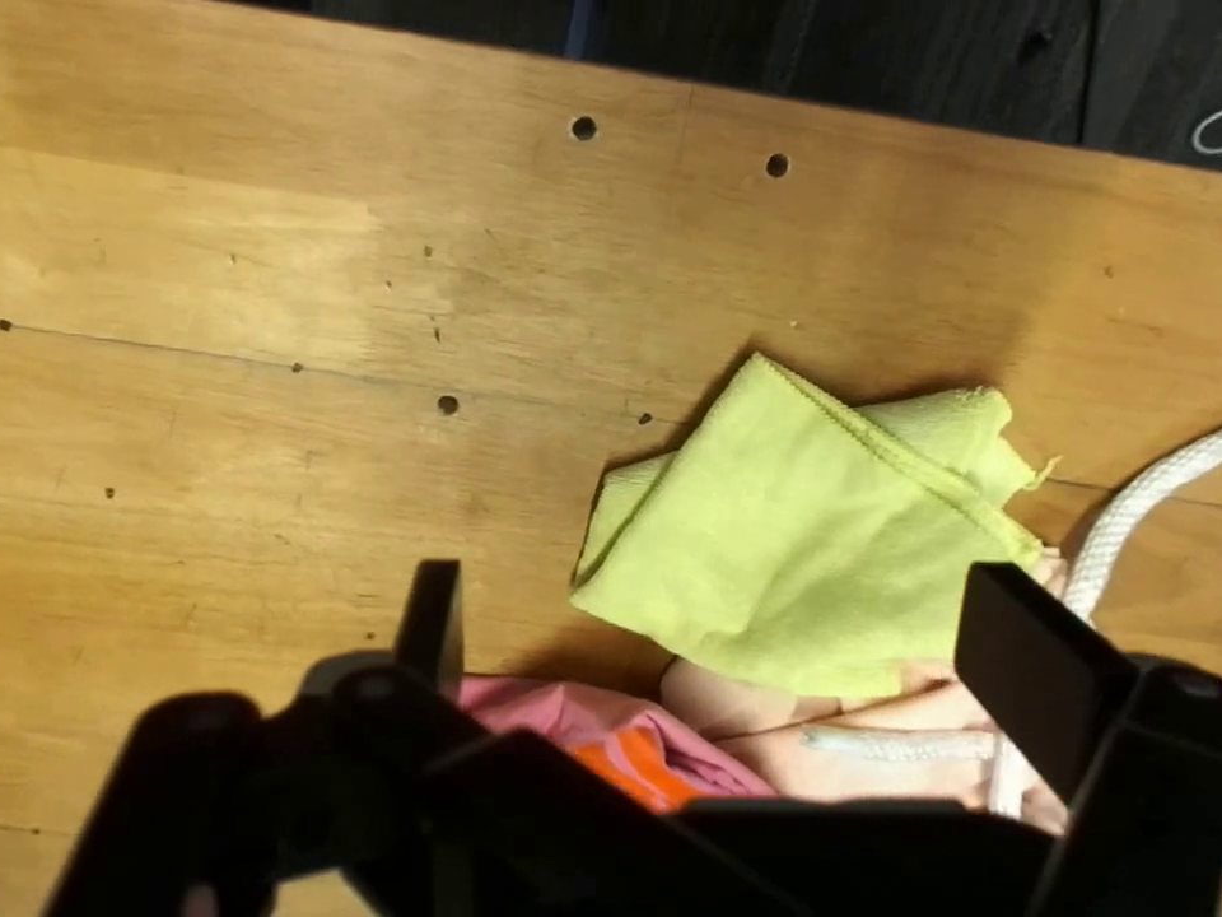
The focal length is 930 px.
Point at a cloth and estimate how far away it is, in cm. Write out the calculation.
Location: (786, 539)
Edges: (598, 497), (1031, 563)
Span in pixels = √((1031 − 598)² + (563 − 497)²) = 438 px
Physical span ≈ 19.0 cm
Depth = focal length × physical span / span in pixels = 930 × 19.0 / 438 = 40.3 cm
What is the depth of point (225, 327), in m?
0.413
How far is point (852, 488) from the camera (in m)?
0.409
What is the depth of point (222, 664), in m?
0.489
